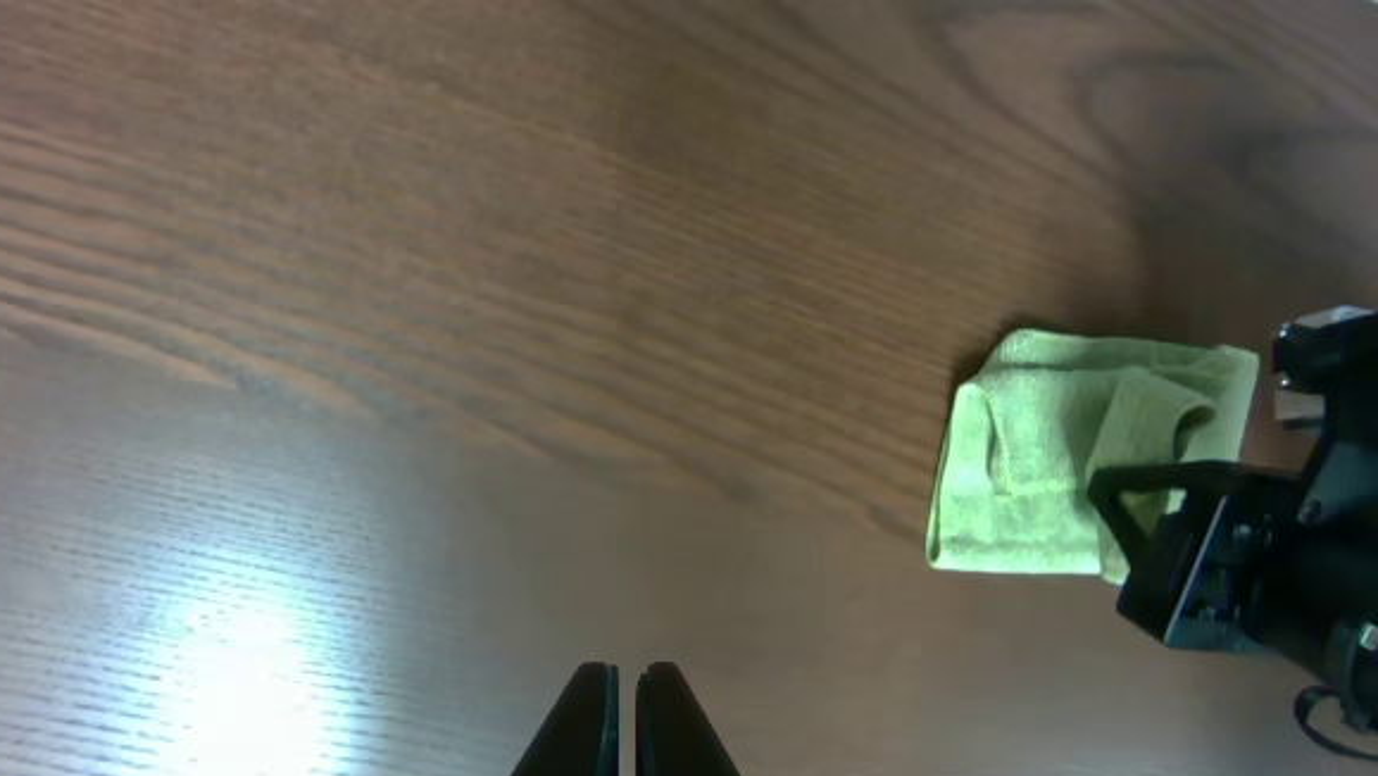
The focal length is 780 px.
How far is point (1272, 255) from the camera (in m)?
0.43
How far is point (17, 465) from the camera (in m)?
0.30
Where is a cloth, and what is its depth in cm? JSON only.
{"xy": [1074, 405], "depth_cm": 40.1}
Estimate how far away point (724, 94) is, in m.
0.35
